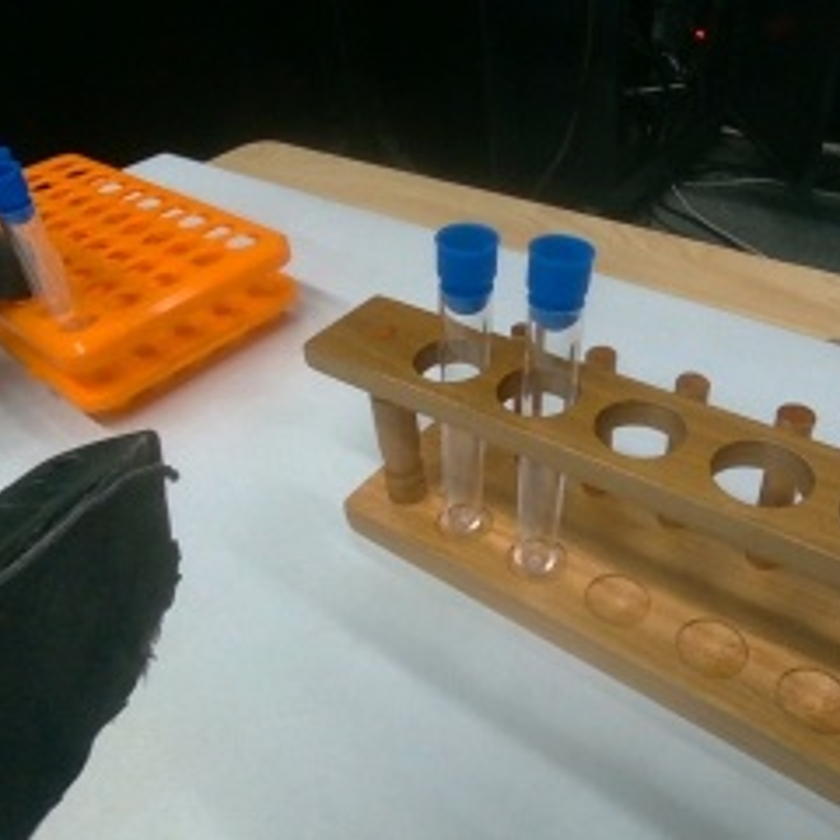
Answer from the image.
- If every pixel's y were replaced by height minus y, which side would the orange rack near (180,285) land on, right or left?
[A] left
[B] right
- [A] left
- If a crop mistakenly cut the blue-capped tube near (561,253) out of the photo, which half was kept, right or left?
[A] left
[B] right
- [A] left
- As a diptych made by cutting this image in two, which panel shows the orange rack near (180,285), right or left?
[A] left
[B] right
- [A] left
